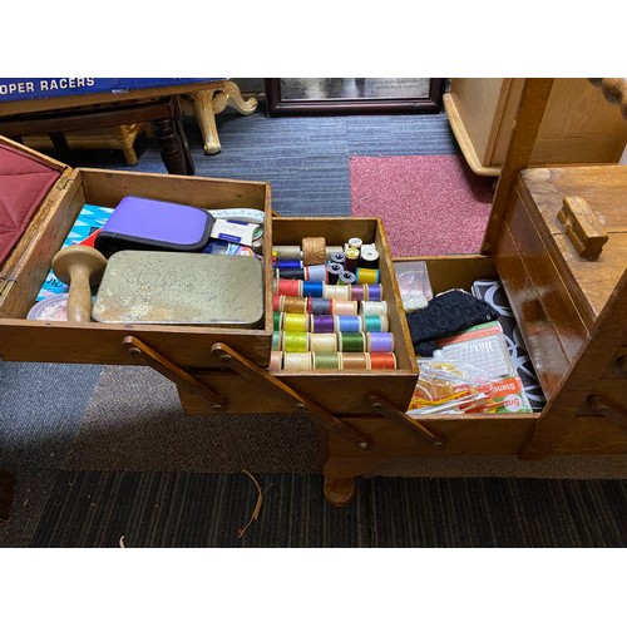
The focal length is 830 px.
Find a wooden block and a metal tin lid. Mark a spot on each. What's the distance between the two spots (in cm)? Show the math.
Wooden block: at (582, 227), depth ~ 90.0 cm
Metal tin lid: at (181, 290), depth ~ 90.6 cm
Difference in the image plane ~ 44.0 cm
Depth difference = 90.6 - 90.0 = 0.6 cm
Total distance = sqrt(difference in the image plane**2 + depth difference**2) = sqrt(44.0**2 + 0.6**2) = 44.0 cm
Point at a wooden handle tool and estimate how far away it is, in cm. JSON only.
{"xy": [79, 277], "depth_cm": 90.8}
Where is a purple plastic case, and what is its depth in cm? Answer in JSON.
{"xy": [154, 227], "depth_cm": 98.2}
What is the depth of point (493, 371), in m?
1.037
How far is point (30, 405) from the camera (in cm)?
117.9
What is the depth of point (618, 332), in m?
0.824
